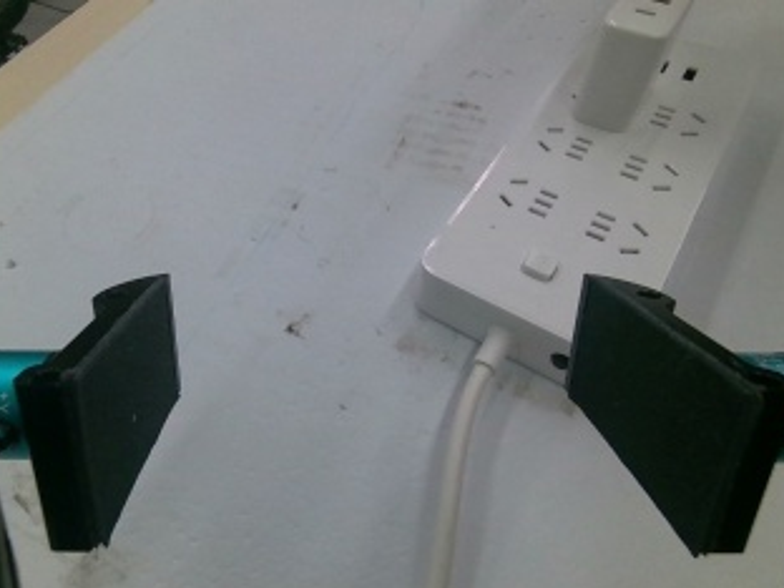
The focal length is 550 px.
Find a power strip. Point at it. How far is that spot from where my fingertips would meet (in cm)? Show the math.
Where the fingertips would meet: at (370, 337), depth ≈ 11.4 cm
Power strip: at (584, 202), depth ≈ 23.7 cm
Forward = object depth - fingertip depth = 23.7 - 11.4 = 12.3 cm
Right of the fingertips ≈ 10.4 cm
Down from the fingertips ≈ -5.1 cm
Distance = sqrt(forward^2 + right^2 + down^2) = sqrt(12.3^2 + 10.4^2 + (-5.1)^2) = 16.9 cm
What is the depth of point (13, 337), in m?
0.25
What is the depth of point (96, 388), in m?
0.08
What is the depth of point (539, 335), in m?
0.21
